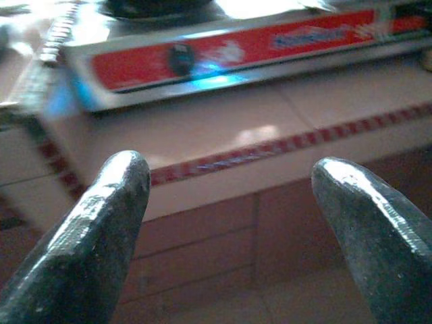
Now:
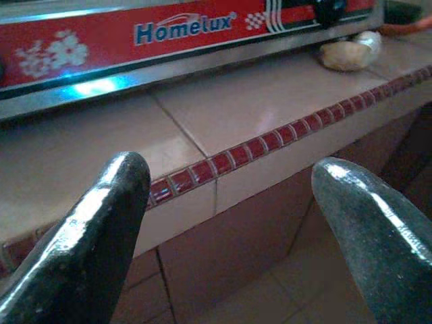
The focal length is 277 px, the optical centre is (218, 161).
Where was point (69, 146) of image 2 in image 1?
[220, 114]
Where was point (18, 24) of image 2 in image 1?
[206, 36]
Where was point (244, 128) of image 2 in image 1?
[344, 114]
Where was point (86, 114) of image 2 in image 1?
[229, 95]
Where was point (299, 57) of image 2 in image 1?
[403, 61]
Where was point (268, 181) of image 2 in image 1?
[358, 159]
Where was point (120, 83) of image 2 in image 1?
[256, 75]
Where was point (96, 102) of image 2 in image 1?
[235, 88]
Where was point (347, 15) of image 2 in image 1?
out of view
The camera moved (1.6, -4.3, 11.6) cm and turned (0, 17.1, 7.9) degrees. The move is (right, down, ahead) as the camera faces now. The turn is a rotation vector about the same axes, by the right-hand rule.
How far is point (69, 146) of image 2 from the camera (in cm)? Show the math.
In image 1: (220, 114)
Lens distortion: small
Without the rotation = (220, 114) rotated by (0, -17.1, -7.9) degrees = (128, 118)
Parallax in x = 128 - 69 = 59 px
Pixels from centre = 128 - 218 = -90 px
Depth = (focal length * move right - pixels from centre * move ahead) / parallax = (277 * 1.6 - (-90) * 11.6) / 59 = (443.2 - (-1044)) / 59 = 1487.2 / 59 = 25.2 cm
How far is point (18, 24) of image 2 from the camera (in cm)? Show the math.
In image 1: (206, 36)
Lens distortion: small
Without the rotation = (206, 36) rotated by (0, -17.1, -7.9) degrees = (101, 36)
Parallax in x = 101 - 18 = 83 px
Pixels from centre = 101 - 218 = -117 px
Depth = (focal length * move right - pixels from centre * move ahead) / parallax = (277 * 1.6 - (-117) * 11.6) / 83 = (443.2 - (-1357.2)) / 83 = 1800.4 / 83 = 21.7 cm
